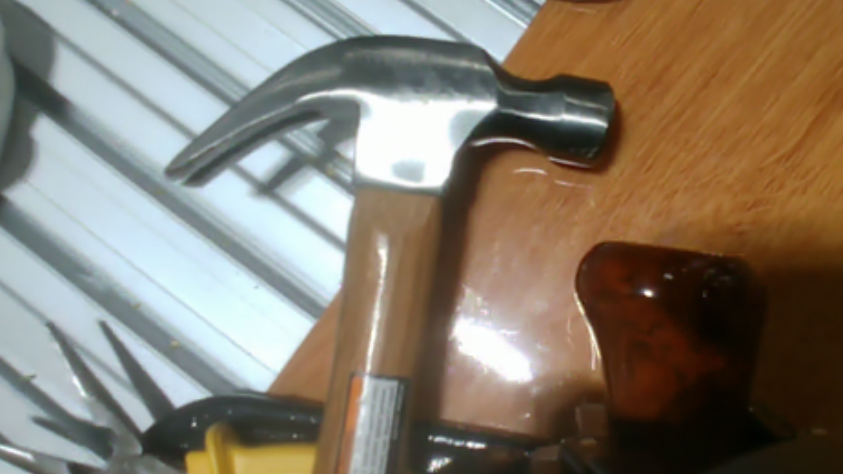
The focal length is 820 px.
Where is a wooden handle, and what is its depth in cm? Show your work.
Location: (394, 237)
Endpoints: (333, 366), (412, 379)
Size in pixels = sqrt((412 - 333)**2 + (379 - 366)**2) = 80 px
True size ~ 2.6 cm
Depth = focal length * true size / size in pixels = 820 * 2.6 / 80 = 26.6 cm
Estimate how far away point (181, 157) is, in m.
0.268
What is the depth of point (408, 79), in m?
0.258
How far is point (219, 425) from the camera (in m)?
0.286
